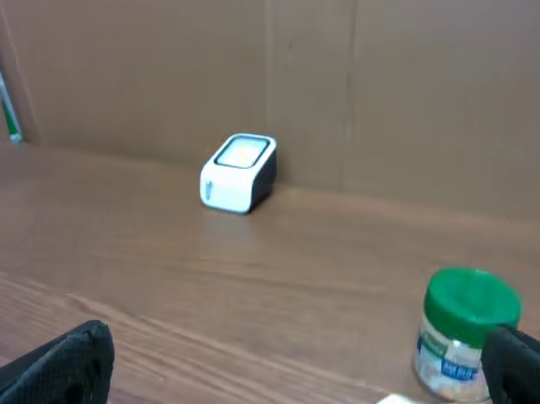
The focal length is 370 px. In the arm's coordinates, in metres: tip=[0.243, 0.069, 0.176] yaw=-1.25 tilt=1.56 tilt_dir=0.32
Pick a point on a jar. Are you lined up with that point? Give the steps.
Jar: pixel (465, 333)
Where the gripper would land if lowered straight down: below the picture
Error right in the picture ≈ 0.109 m
Error up in the picture ≈ 0.119 m
Picture right, in the arm's axes = (cos(yaw), sin(yaw)) = (cos(-1.25), sin(-1.25)) = (0.315, -0.949)
Picture up, in the arm's axes = (-sin(yaw), cos(yaw)) = (0.949, 0.315)
Move = error right × picture right + error up × picture up = 0.109 × (0.315, -0.949) + 0.119 × (0.949, 0.315) = (0.147, -0.066) m
Target = tip + move = (0.243, 0.069) + (0.147, -0.066) = (0.390, 0.003) m
Distance to move = √(0.147² + (-0.066)²) = 0.161 m
Lined up (within 0.02 m)? 0.161 ≥ 0.02, so no
